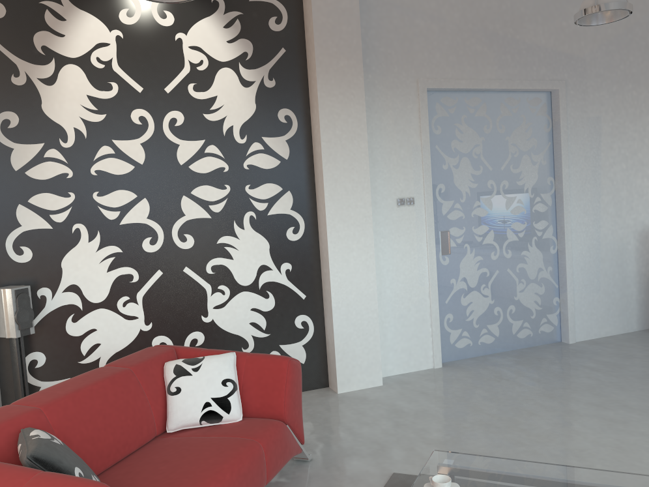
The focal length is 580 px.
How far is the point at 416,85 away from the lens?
16.4ft

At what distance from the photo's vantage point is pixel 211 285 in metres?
4.47

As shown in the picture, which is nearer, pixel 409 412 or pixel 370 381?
pixel 409 412

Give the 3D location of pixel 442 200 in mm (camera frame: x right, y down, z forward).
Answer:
(1068, -390, 5241)

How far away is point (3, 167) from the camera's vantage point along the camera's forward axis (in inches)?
156

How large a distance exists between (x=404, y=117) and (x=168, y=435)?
3.23 metres

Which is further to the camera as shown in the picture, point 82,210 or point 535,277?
point 535,277

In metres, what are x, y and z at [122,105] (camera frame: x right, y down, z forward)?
(-1.46, -1.00, 4.20)

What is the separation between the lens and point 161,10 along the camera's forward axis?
14.0 ft

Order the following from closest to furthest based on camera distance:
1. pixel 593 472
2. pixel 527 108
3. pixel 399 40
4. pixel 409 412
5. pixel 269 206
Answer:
pixel 593 472, pixel 409 412, pixel 269 206, pixel 399 40, pixel 527 108

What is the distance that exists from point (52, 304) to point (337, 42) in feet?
9.46

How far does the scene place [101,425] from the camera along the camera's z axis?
2.70 metres

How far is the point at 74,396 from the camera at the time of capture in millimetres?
2663

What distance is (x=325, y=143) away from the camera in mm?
4531

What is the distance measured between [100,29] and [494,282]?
3.96m

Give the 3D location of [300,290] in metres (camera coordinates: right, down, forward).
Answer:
(-0.19, 0.38, 4.71)

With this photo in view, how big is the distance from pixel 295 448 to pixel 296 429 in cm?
10

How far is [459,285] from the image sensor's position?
5338 millimetres

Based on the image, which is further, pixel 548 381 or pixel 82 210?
pixel 548 381

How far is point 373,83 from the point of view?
4.87 meters

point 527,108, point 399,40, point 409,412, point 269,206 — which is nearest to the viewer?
point 409,412

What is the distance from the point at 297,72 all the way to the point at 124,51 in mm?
1308

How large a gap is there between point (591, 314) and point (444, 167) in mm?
2180
